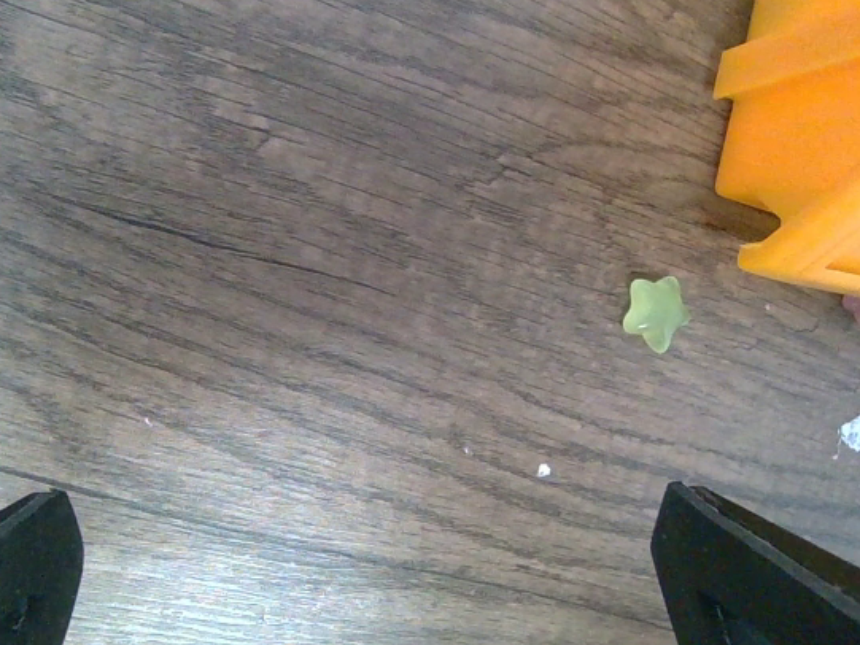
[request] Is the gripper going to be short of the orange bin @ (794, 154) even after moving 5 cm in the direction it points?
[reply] Yes.
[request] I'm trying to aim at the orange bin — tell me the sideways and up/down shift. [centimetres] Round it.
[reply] 11 cm right and 4 cm up.
